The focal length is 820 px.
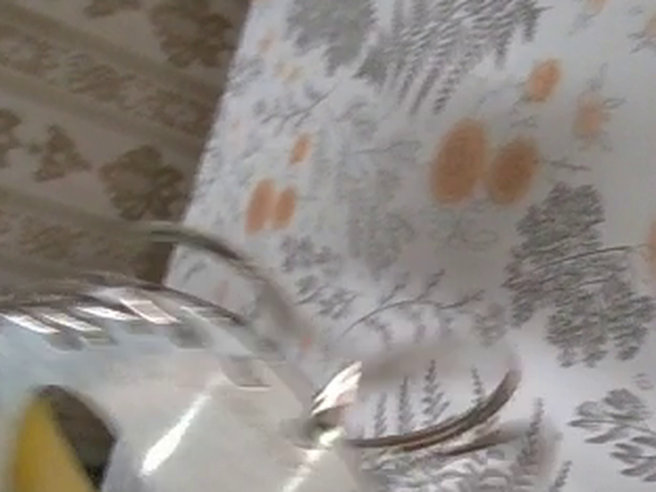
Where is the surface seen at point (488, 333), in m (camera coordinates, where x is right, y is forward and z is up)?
(0.065, 0.327, -0.035)

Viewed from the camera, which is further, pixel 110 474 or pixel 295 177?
pixel 110 474

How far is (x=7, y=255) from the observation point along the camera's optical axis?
2.398 feet

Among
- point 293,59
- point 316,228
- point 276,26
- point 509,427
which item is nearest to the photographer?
point 509,427

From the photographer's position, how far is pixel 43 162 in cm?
73.2

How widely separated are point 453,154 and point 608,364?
0.15 meters

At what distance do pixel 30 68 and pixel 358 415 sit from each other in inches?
18.30

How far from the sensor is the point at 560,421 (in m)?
0.28

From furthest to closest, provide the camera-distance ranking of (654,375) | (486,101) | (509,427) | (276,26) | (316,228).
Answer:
(276,26) → (316,228) → (486,101) → (509,427) → (654,375)

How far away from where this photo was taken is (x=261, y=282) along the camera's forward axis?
524 millimetres

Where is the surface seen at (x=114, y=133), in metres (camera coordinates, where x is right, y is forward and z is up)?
(-0.180, 0.751, 0.095)

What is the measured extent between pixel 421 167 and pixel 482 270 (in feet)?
0.27

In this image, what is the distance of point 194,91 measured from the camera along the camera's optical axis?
774 mm

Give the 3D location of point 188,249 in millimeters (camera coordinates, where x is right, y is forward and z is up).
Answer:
(-108, 674, -4)

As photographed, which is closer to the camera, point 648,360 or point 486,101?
point 648,360

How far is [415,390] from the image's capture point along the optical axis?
1.182 ft

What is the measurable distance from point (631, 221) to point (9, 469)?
0.21 metres

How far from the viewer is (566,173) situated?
0.31 meters

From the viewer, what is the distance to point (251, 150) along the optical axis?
610 mm

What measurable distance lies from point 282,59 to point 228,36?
7.46 inches

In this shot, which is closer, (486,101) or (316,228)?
(486,101)

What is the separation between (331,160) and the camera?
1.627 feet

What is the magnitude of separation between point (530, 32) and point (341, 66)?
176 millimetres
